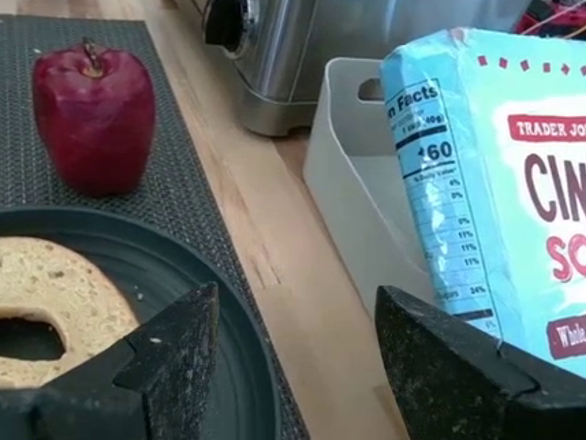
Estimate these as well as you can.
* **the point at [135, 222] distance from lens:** 223 mm.
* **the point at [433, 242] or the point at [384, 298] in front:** The point at [384, 298].
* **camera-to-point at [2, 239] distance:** 191 mm.
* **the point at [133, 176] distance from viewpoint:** 254 mm.
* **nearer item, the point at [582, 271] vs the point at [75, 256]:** The point at [582, 271].
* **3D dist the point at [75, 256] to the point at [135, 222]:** 35 mm.
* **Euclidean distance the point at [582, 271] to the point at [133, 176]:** 221 mm.
